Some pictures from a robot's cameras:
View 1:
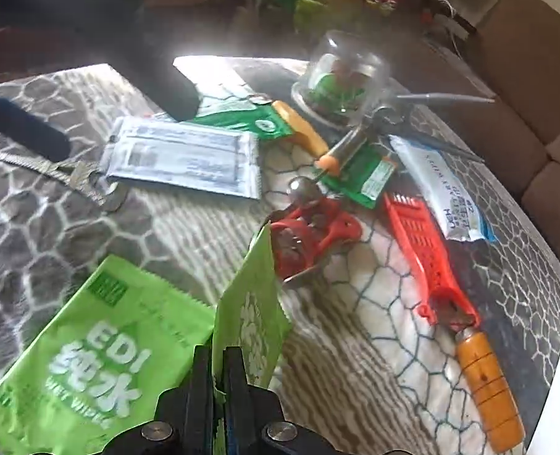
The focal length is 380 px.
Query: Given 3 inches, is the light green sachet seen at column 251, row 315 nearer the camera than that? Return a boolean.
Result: False
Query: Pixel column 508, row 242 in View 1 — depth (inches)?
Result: 17.4 inches, roughly.
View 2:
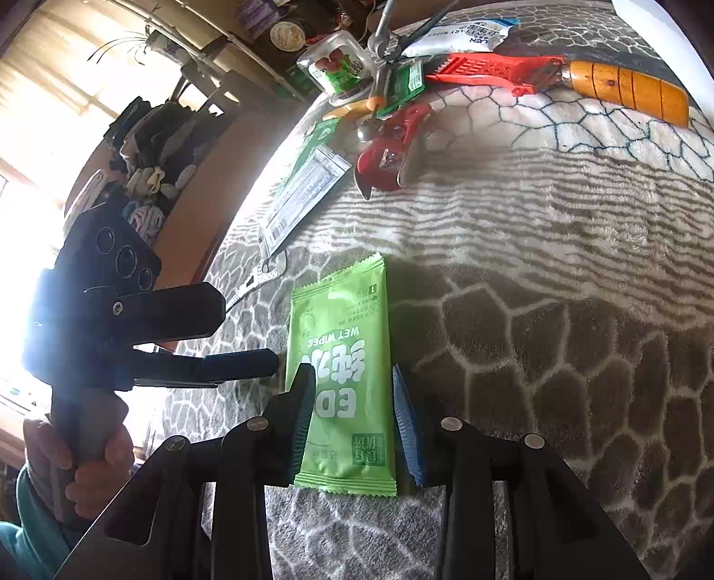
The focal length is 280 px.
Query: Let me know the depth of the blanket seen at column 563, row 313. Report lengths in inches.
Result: Roughly 3.6 inches from the viewpoint.
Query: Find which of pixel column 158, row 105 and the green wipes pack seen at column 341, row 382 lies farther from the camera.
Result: Pixel column 158, row 105, I'd say.
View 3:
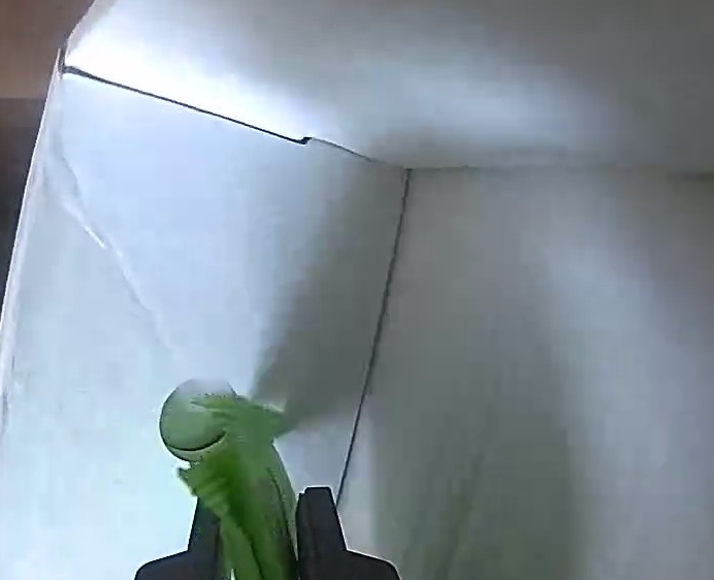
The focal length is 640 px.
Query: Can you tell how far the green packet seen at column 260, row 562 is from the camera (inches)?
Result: Approximately 4.0 inches.
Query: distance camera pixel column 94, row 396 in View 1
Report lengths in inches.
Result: Approximately 5.6 inches.
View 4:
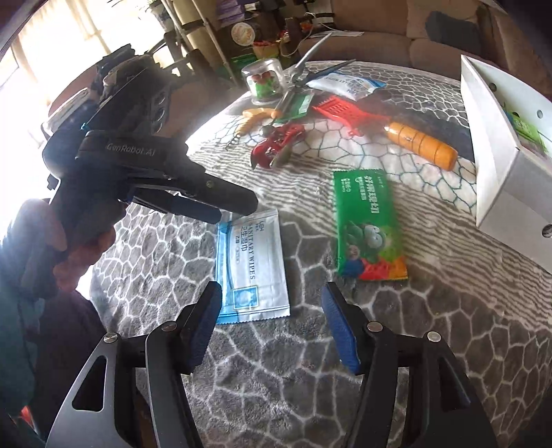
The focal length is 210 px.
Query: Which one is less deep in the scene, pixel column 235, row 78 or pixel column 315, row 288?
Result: That's pixel column 315, row 288.
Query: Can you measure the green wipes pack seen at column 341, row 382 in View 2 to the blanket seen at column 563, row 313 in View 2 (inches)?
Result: ~4.2 inches
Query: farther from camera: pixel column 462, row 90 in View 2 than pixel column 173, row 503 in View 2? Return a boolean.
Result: True
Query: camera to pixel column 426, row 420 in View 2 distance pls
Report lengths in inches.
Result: Roughly 3.1 inches.
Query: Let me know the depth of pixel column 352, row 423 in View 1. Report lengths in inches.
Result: It's 7.6 inches away.
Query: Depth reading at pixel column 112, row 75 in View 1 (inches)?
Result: 12.1 inches.
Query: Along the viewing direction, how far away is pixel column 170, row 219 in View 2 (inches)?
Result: That's 26.3 inches.
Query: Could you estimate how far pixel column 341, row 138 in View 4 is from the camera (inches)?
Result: Somewhere near 10.1 inches.
